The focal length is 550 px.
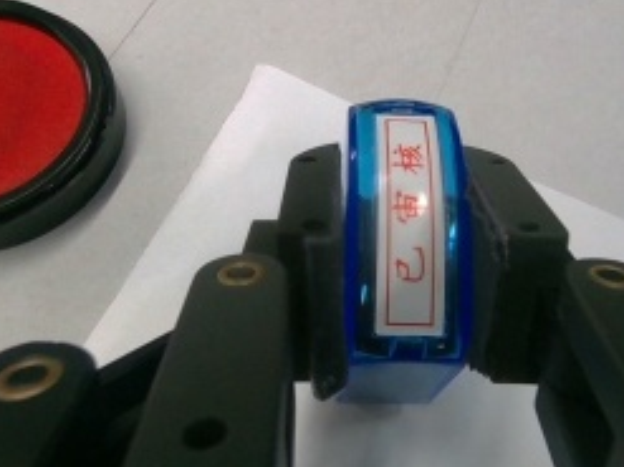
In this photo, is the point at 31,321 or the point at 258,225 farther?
the point at 31,321

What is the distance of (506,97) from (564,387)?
0.356 feet

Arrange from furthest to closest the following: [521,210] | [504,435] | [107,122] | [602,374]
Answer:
[107,122] > [504,435] > [521,210] > [602,374]

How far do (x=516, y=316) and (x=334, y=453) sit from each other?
0.059 metres

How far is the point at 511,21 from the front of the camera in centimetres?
17.4

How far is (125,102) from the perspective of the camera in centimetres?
15.8

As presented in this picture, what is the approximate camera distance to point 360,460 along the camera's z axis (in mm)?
120

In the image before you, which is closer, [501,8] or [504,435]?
[504,435]

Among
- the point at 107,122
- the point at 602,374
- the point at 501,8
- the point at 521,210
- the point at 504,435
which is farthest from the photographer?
the point at 501,8

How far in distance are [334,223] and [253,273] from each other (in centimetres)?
1.5

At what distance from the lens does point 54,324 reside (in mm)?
132

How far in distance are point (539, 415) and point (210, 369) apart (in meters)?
0.054

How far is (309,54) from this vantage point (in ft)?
0.544

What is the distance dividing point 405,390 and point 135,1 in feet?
0.464

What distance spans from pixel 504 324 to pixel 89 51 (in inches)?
4.95

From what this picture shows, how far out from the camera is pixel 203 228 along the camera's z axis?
142 millimetres

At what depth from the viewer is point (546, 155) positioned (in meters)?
0.154

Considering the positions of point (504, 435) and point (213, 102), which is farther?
point (213, 102)

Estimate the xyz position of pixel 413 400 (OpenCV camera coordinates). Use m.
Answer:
(0.021, 0.035, 0.112)

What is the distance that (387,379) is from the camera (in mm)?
97

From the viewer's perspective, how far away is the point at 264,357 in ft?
0.211

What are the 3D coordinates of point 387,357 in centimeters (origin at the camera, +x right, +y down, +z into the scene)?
(1.3, 2.0, 8.9)

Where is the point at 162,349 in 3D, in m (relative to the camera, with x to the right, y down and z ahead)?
(-0.021, 0.017, 0.080)
